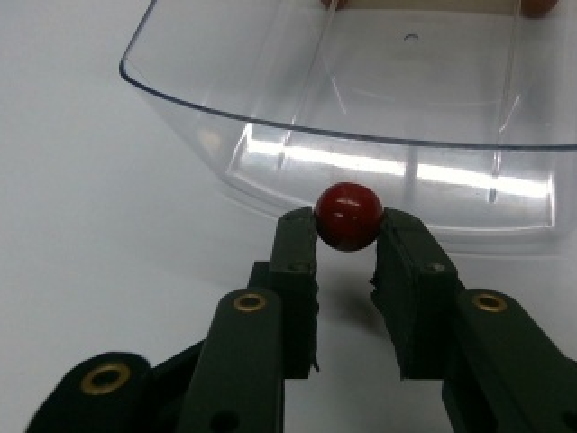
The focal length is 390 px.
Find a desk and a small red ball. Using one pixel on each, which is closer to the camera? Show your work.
Desk: at (49, 224), depth ≈ 15.6 cm
Small red ball: at (348, 215), depth ≈ 8.9 cm
Comparison: 8.9 < 15.6
Closer to the camera: small red ball
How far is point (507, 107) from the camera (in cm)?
14.9
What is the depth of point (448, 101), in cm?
15.5
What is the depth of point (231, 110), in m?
0.17
